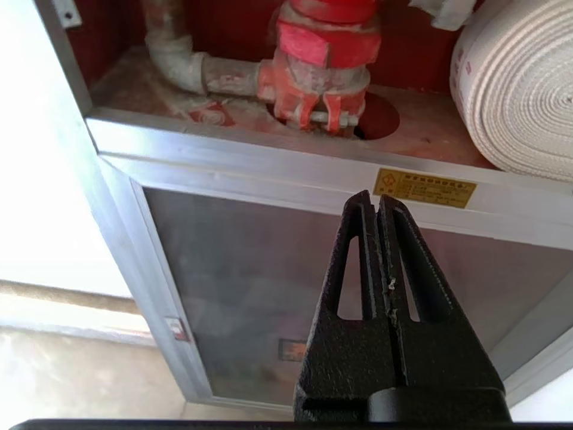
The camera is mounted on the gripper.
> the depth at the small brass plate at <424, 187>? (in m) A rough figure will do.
0.37 meters
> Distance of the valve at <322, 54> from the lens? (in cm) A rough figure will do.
33 centimeters
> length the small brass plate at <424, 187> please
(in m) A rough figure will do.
0.10 meters
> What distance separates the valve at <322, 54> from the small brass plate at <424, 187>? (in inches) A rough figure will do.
6 inches
